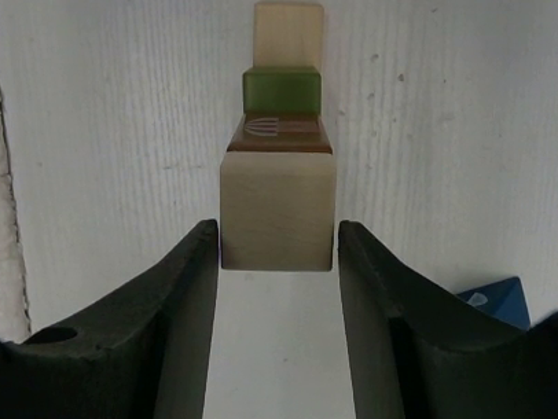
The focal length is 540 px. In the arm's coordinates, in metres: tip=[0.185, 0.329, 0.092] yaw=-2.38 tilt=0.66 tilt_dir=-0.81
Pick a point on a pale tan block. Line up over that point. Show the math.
Pale tan block: at (276, 212)
Spot straight below the gripper: (282, 219)
Gap right in the image ≈ -0.001 m
Gap up in the image ≈ 0.005 m
Image right, in the arm's axes = (cos(yaw), sin(yaw)) = (cos(-2.38), sin(-2.38)) = (-0.724, -0.690)
Image up, in the arm's axes = (-sin(yaw), cos(yaw)) = (0.690, -0.724)
Move = gap right × image right + gap up × image up = -0.001 × (-0.724, -0.690) + 0.005 × (0.690, -0.724) = (0.004, -0.003) m
New position = tip + move = (0.185, 0.329) + (0.004, -0.003) = (0.189, 0.326) m
Distance to move = √(0.004² + (-0.003)²) = 0.005 m
Lined up already (within 0.02 m)? 0.005 < 0.02, so yes
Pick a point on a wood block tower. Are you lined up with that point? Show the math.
Wood block tower: at (283, 88)
Spot straight below the gripper: (282, 219)
Gap right in the image ≈ 0.001 m
Gap up in the image ≈ 0.030 m
Image right, in the arm's axes = (cos(yaw), sin(yaw)) = (cos(-2.38), sin(-2.38)) = (-0.724, -0.690)
Image up, in the arm's axes = (-sin(yaw), cos(yaw)) = (0.690, -0.724)
Move = gap right × image right + gap up × image up = 0.001 × (-0.724, -0.690) + 0.030 × (0.690, -0.724) = (0.020, -0.022) m
New position = tip + move = (0.185, 0.329) + (0.020, -0.022) = (0.205, 0.307) m
Distance to move = √(0.020² + (-0.022)²) = 0.030 m
Lined up (within 0.02 m)? 0.030 ≥ 0.02, so no
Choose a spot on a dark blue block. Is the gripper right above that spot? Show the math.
Dark blue block: at (495, 300)
Spot straight below the gripper: (282, 219)
Gap right in the image ≈ 0.103 m
Gap up in the image ≈ -0.075 m
Image right, in the arm's axes = (cos(yaw), sin(yaw)) = (cos(-2.38), sin(-2.38)) = (-0.724, -0.690)
Image up, in the arm's axes = (-sin(yaw), cos(yaw)) = (0.690, -0.724)
Move = gap right × image right + gap up × image up = 0.103 × (-0.724, -0.690) + (-0.075) × (0.690, -0.724) = (-0.126, -0.017) m
New position = tip + move = (0.185, 0.329) + (-0.126, -0.017) = (0.059, 0.312) m
Distance to move = √((-0.126)² + (-0.017)²) = 0.127 m
Lined up (within 0.02 m)? 0.127 ≥ 0.02, so no
